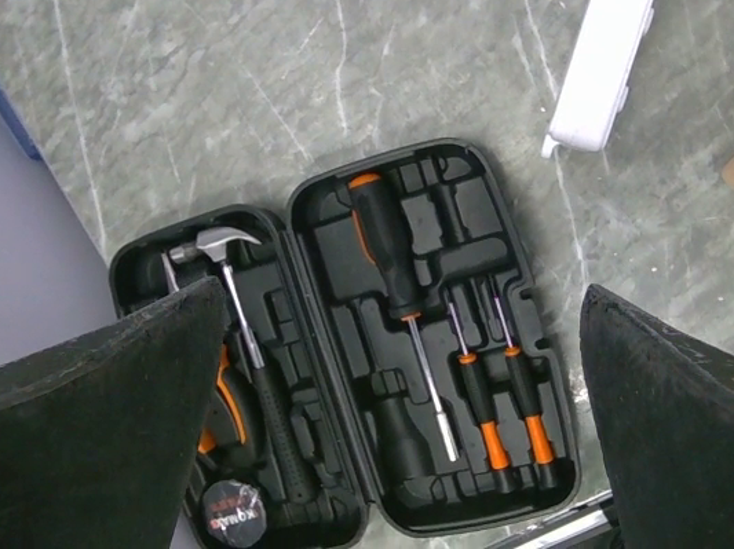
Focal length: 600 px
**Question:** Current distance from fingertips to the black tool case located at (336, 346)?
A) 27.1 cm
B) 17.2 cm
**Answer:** A

